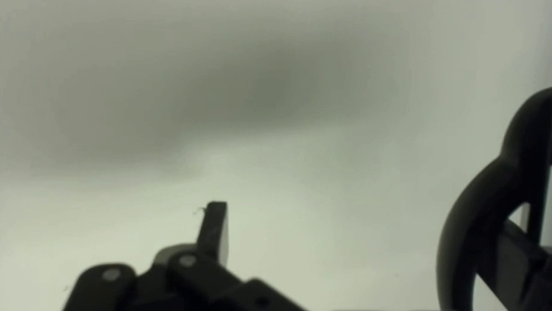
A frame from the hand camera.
From the camera's point of view, is the spot at pixel (x=86, y=272) or the spot at pixel (x=382, y=187) farther away? Format: JSON
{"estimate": "spot at pixel (x=382, y=187)"}
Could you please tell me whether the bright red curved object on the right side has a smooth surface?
The curved object on the right is black rather than bright red, and its surface looks smooth.
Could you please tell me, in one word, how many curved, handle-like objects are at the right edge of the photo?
One
The spot at pixel (x=347, y=76) and the black curved handle at (x=462, y=224): which one is nearer to the camera? Format: JSON
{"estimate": "black curved handle at (x=462, y=224)"}
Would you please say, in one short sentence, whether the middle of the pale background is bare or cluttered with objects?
The middle of the pale background is bare, with only soft shadowing across it.
What's nearer the camera in this picture, the spot at pixel (x=146, y=19) or the spot at pixel (x=461, y=165)? Format: JSON
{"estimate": "spot at pixel (x=146, y=19)"}
Quick check: how far is the black curved handle at (x=462, y=224) from the spot at pixel (x=86, y=272)? I need it in millimeters. Format: JSON
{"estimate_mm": 126}
